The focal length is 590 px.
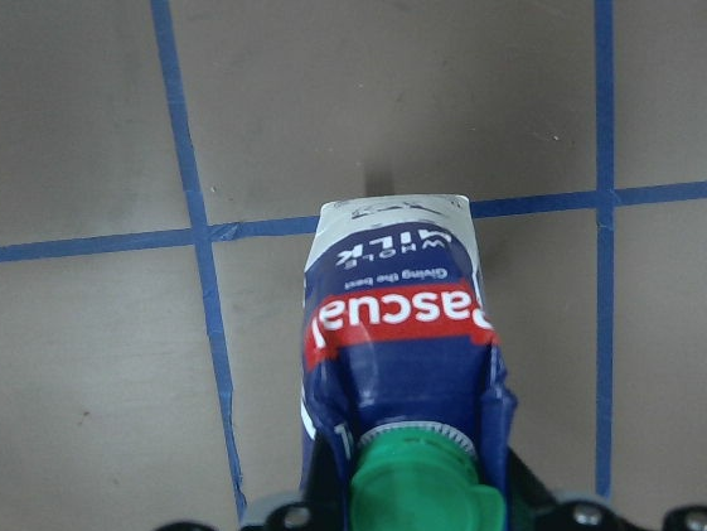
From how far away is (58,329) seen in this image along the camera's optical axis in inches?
14.62

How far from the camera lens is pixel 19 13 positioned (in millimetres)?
322

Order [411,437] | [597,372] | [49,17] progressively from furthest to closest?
1. [597,372]
2. [49,17]
3. [411,437]

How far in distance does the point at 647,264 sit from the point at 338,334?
0.272 metres

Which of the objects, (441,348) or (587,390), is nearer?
(441,348)

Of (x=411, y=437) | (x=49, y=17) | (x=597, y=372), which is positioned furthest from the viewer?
(x=597, y=372)

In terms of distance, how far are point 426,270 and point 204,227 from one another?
227mm

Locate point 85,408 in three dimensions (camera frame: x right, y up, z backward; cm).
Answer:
(-17.4, -9.2, -38.5)

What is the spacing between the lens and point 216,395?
0.379 m

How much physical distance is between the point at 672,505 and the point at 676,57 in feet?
0.941

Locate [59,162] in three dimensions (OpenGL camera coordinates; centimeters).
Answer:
(-17.1, 6.0, -34.3)

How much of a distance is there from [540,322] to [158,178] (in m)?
0.244

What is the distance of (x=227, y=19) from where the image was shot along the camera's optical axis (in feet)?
1.046

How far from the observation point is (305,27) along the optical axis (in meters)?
0.318

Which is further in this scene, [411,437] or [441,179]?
[441,179]

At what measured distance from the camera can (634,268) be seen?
0.347m

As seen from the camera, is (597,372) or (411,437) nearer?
(411,437)

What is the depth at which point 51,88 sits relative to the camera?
0.332 m

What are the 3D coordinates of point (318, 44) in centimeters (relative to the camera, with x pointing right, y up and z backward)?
(-1.9, 12.1, -32.1)

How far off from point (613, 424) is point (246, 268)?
9.96 inches

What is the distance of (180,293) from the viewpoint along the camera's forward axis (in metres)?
0.362

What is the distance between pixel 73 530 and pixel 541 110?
41.1 centimetres

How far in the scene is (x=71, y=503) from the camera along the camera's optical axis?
1.329ft
